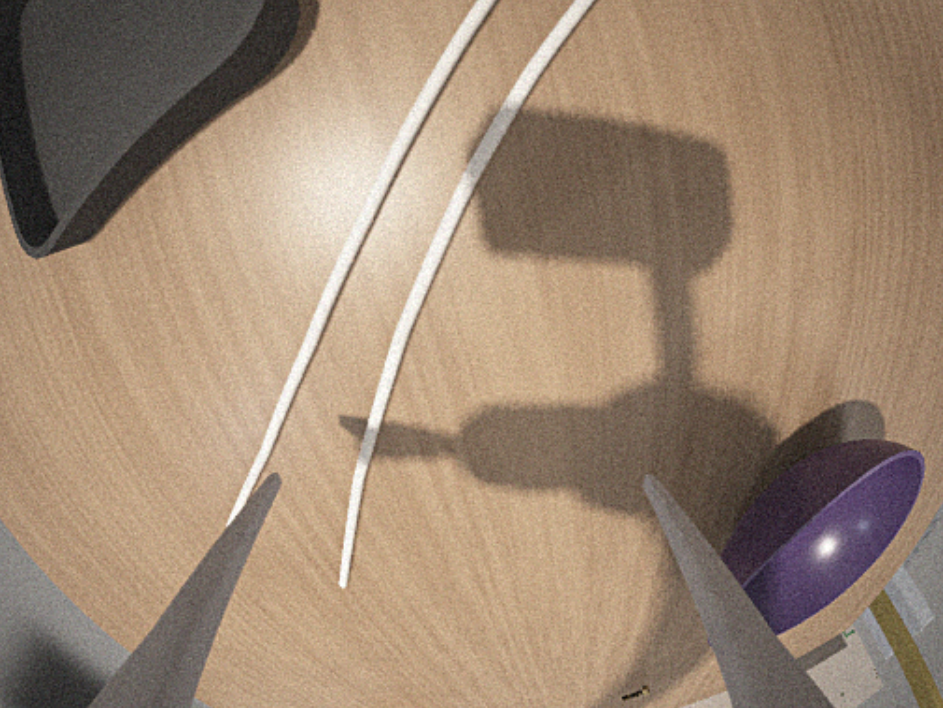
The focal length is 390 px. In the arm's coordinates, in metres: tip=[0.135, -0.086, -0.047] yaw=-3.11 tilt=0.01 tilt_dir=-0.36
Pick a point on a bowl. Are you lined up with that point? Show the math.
Bowl: pixel (831, 535)
Where the gripper would land: (463, 415)
Gap right in the image ≈ 0.231 m
Gap up in the image ≈ -0.080 m
Image right, in the arm's axes = (cos(yaw), sin(yaw)) = (cos(-3.11), sin(-3.11)) = (-1.000, -0.032)
Image up, in the arm's axes = (-sin(yaw), cos(yaw)) = (0.032, -1.000)
Move = gap right × image right + gap up × image up = 0.231 × (-1.000, -0.032) + (-0.080) × (0.032, -1.000) = (-0.234, 0.073) m
Goal = tip + move = (0.135, -0.086) + (-0.234, 0.073) = (-0.099, -0.013) m
Distance to move = √((-0.234)² + 0.073²) = 0.245 m
Lined up (within 0.02 m)? 0.245 ≥ 0.02, so no
